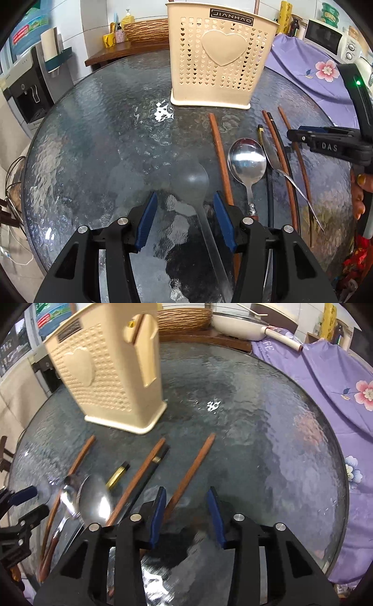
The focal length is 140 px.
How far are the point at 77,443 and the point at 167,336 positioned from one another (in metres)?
0.626

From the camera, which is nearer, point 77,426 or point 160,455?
point 160,455

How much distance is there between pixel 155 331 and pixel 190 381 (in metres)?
0.141

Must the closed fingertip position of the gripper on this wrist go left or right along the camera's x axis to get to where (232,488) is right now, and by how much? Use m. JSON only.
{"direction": "right", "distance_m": 0.045}

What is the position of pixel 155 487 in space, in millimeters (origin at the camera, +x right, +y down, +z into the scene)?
(-30, 33, 136)

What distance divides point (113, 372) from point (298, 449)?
0.771 ft

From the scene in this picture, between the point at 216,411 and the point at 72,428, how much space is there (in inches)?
9.43

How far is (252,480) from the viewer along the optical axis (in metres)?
0.137

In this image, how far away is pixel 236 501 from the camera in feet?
0.415

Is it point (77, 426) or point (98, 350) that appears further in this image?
point (77, 426)

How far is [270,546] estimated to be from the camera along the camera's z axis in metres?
0.057

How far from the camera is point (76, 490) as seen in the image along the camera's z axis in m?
0.110

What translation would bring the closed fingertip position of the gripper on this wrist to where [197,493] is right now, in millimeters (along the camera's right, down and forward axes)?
(10, 1, 3)

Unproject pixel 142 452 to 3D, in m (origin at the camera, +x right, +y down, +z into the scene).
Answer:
(-0.049, -0.001, 0.158)

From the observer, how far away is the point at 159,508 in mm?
90

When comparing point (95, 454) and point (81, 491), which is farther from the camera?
point (95, 454)

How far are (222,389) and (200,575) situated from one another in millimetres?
256

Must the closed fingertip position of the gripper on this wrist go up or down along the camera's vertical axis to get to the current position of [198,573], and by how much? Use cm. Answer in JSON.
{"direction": "down", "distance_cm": 6.7}

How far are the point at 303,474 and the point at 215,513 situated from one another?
0.136 metres

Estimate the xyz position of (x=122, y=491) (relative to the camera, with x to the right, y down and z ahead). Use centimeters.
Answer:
(-6.5, 3.9, 13.3)

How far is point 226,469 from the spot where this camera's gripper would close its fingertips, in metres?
0.048

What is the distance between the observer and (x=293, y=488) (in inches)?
5.04

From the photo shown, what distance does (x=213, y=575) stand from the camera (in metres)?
0.090

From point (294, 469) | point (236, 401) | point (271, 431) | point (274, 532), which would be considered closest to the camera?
point (274, 532)

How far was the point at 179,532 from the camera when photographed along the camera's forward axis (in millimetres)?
113

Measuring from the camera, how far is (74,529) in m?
0.106

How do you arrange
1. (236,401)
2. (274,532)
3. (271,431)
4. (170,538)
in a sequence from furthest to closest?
(236,401) > (271,431) > (170,538) > (274,532)
